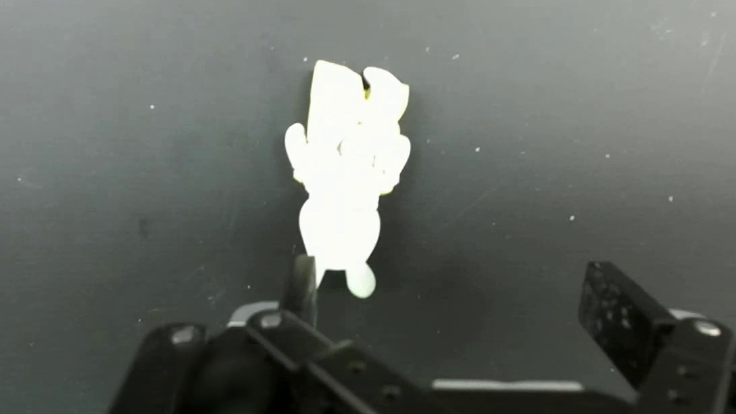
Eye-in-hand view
Seen from the camera, the surface at (65, 120) lies at a depth of twenty centimetres.
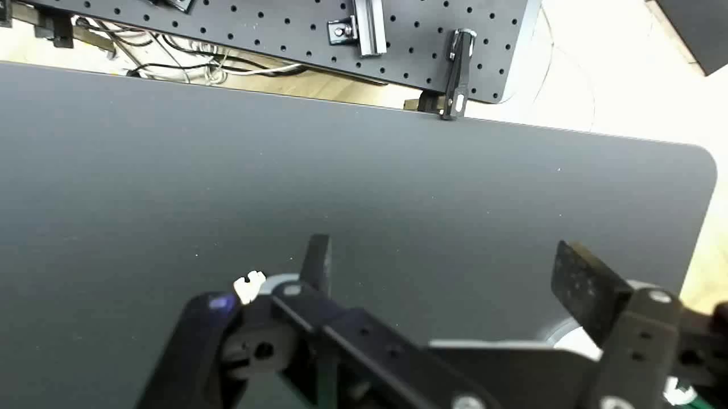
Seen from the camera, the surface at (429, 318) lies at a depth of sixty-one centimetres.
